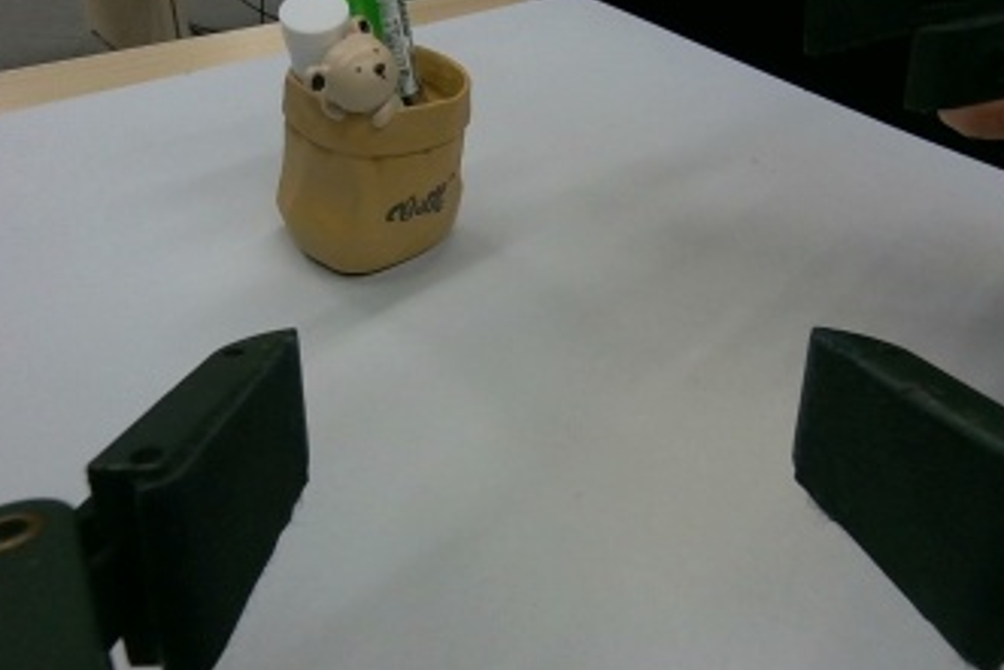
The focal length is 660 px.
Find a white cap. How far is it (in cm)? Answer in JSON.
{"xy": [310, 13], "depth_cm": 23.5}
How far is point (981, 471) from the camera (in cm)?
6.3
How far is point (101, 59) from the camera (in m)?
0.453
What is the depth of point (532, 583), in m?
0.203
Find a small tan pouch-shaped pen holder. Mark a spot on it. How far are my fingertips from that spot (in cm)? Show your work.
Where the fingertips would meet: pixel (555, 362), depth ≈ 11.4 cm
Small tan pouch-shaped pen holder: pixel (368, 186), depth ≈ 26.4 cm
Forward = object depth - fingertip depth = 26.4 - 11.4 = 15.0 cm
Right of the fingertips ≈ -6.2 cm
Down from the fingertips ≈ -6.1 cm
Distance = √(forward² + right² + down²) = √(15.0² + (-6.2)² + (-6.1)²) = 17.3 cm
